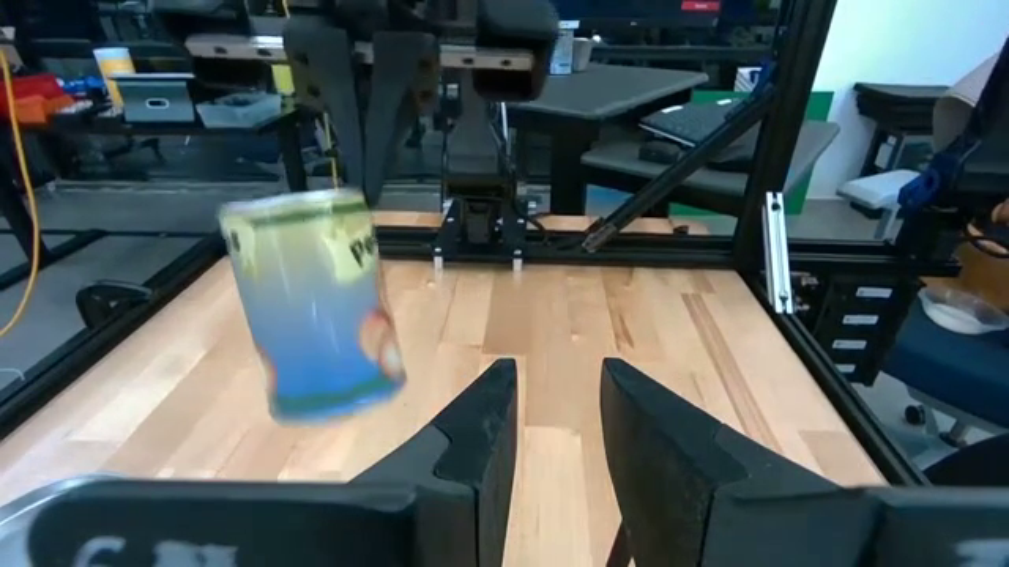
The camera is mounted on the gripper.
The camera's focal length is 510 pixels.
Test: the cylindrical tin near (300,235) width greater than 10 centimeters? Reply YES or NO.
NO
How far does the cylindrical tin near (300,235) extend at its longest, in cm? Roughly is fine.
10 centimeters
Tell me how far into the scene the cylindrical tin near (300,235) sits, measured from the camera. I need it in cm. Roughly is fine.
21 centimeters
